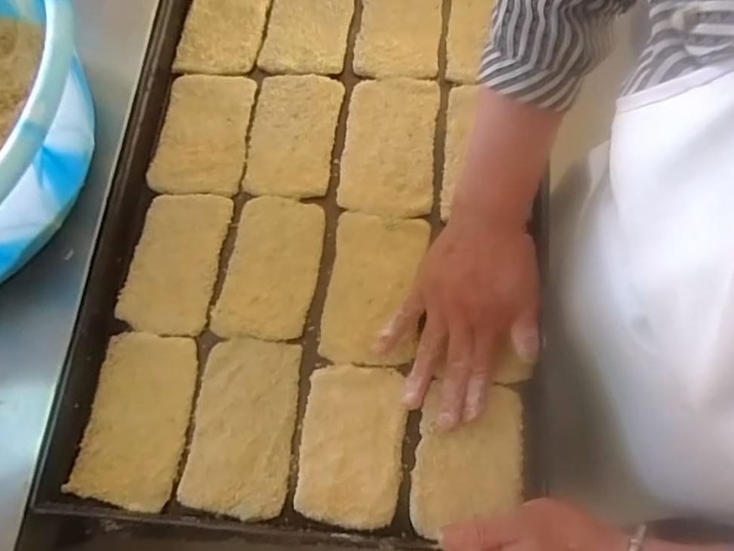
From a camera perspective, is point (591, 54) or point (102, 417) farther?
point (102, 417)

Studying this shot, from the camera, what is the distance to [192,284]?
54.2 cm

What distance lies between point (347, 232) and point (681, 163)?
0.32 metres

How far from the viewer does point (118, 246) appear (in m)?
0.55

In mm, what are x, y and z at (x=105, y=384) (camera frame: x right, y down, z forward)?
(-234, 98, 520)

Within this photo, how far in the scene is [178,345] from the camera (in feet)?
1.73

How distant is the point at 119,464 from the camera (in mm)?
495

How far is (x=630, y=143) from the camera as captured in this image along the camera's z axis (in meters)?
0.30

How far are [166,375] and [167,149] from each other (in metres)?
0.23

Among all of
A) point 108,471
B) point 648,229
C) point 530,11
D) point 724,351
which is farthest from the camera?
point 108,471

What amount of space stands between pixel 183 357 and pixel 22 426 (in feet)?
0.45

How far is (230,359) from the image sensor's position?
51.7 cm

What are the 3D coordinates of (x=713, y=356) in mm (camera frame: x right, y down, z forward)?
(160, 37, 249)

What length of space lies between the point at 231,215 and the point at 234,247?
0.117 feet

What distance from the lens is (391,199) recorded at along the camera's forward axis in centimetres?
54.4

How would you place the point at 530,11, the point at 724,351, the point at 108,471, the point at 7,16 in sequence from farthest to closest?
the point at 7,16, the point at 108,471, the point at 530,11, the point at 724,351

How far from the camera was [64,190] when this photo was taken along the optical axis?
0.50 metres

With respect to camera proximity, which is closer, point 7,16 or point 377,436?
point 377,436

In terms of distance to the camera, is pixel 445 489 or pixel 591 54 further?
pixel 445 489

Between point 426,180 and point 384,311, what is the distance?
140 millimetres

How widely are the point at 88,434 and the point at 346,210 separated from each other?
1.004ft

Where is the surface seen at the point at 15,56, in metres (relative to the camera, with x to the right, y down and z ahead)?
(-0.341, -0.213, 0.567)

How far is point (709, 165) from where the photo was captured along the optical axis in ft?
0.81
